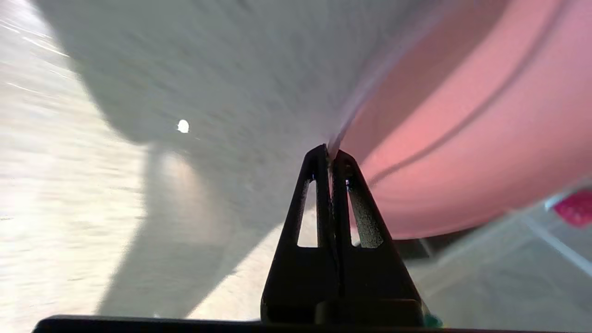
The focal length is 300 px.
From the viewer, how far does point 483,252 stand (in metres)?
0.761

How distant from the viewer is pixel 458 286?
787 millimetres

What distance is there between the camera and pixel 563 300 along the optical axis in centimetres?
66.1

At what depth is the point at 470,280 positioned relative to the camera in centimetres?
77.2

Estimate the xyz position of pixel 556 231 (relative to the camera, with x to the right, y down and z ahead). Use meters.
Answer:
(0.593, 0.136, 0.688)

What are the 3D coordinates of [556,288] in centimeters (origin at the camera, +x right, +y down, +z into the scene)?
(57.8, 26.1, 67.1)

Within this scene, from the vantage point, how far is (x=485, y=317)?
738mm

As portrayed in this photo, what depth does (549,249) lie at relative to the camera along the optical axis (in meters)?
0.689

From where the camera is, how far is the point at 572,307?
2.131ft

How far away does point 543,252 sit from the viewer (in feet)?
2.282

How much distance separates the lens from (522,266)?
2.339 ft

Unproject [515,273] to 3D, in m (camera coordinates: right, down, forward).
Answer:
(0.523, 0.243, 0.718)
